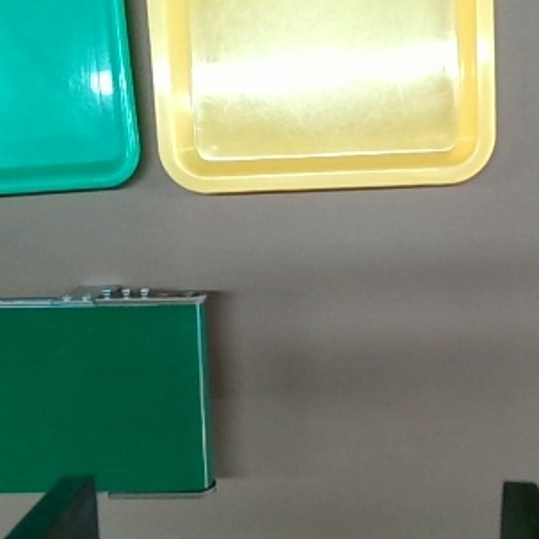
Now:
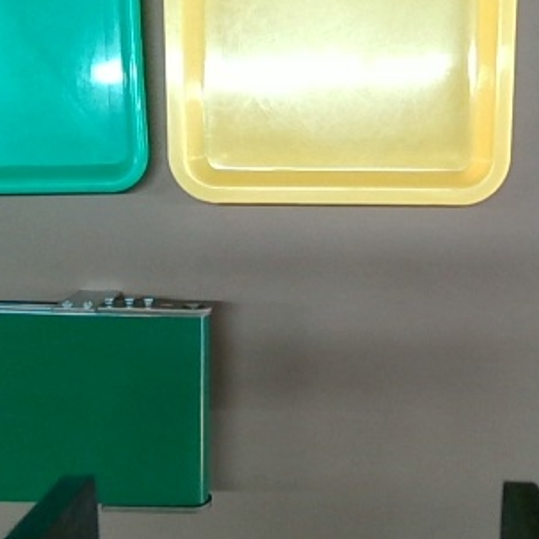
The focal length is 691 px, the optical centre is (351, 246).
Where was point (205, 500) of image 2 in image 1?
[210, 486]
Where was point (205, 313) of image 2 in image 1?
[200, 301]
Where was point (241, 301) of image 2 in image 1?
[237, 290]
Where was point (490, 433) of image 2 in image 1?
[491, 412]
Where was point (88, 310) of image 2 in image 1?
[86, 302]
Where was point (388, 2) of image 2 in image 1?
out of view
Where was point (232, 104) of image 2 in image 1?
[219, 96]
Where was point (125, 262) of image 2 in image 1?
[123, 256]
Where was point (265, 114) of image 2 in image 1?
[252, 104]
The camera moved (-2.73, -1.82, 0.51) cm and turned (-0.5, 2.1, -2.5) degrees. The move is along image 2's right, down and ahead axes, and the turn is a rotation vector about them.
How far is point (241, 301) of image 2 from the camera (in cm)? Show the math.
Same point in image 1: (237, 290)
Lens distortion: small
Without the rotation = (237, 290) rotated by (0.5, -2.1, 2.5) degrees = (209, 279)
Shift in x = 209 - 241 = -32 px
Pixels from centre = 209 - 351 = -142 px
Depth = (focal length * move right - pixels from centre * move ahead) / shift = (691 * (-2.73) - (-142) * 0.51) / (-32) = (-1886.43 - (-72.42)) / (-32) = -1814.01 / (-32) = 56.7 cm
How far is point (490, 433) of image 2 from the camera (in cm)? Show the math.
Same point in image 1: (491, 412)
Lens distortion: small
Without the rotation = (491, 412) rotated by (0.5, -2.1, 2.5) degrees = (457, 410)
Shift in x = 457 - 490 = -33 px
Pixels from centre = 457 - 351 = 106 px
Depth = (focal length * move right - pixels from centre * move ahead) / shift = (691 * (-2.73) - 106 * 0.51) / (-33) = (-1886.43 - 54.06) / (-33) = -1940.49 / (-33) = 58.8 cm
